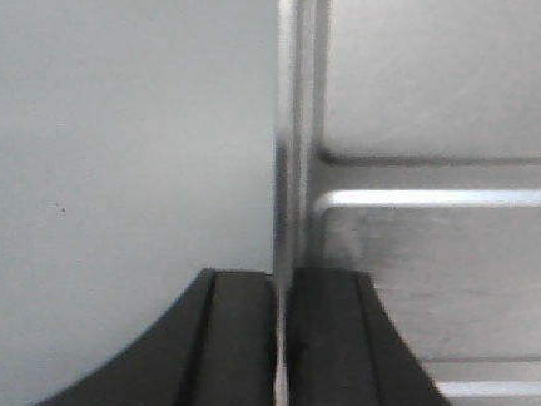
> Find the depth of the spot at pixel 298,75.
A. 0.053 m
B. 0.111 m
B. 0.111 m
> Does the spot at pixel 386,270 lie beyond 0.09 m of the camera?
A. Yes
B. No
A. Yes
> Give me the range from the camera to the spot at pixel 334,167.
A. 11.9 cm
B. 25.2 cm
A. 11.9 cm
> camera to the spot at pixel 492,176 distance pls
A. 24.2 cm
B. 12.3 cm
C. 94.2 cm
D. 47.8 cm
B. 12.3 cm
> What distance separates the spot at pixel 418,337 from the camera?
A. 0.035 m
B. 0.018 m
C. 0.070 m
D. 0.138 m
D. 0.138 m
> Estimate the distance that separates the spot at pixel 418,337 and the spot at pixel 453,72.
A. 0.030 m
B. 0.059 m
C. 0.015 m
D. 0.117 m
B. 0.059 m
